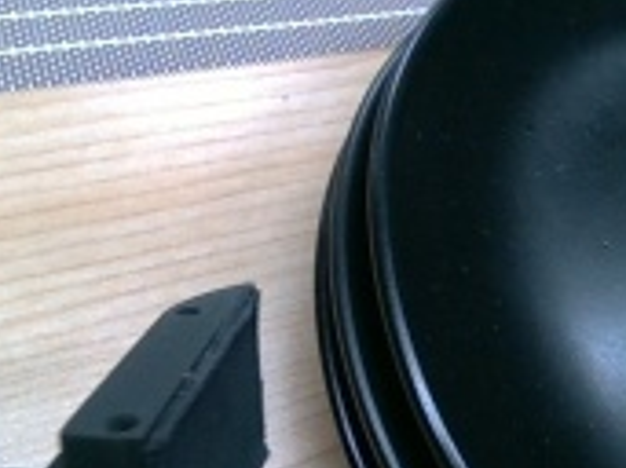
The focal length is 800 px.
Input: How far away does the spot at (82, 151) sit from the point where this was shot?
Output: 7.5 in.
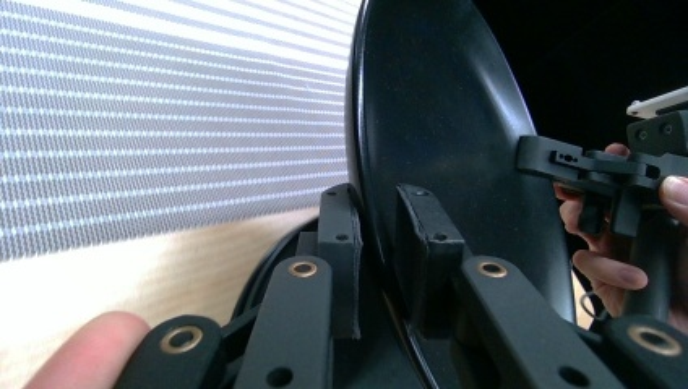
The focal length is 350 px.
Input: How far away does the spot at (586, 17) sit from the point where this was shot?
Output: 39.4 in.
